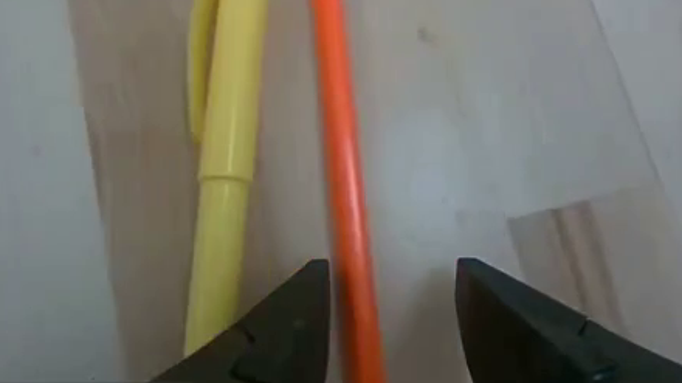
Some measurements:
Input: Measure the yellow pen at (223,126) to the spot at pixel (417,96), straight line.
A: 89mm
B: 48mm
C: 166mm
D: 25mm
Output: B
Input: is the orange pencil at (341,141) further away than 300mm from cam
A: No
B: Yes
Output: A
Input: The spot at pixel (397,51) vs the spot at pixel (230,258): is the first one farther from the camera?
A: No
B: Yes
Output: B
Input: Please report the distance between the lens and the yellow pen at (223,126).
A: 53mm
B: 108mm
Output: B
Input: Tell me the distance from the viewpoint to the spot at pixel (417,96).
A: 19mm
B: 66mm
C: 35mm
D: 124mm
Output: D
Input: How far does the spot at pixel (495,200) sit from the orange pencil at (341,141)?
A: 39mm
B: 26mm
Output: A
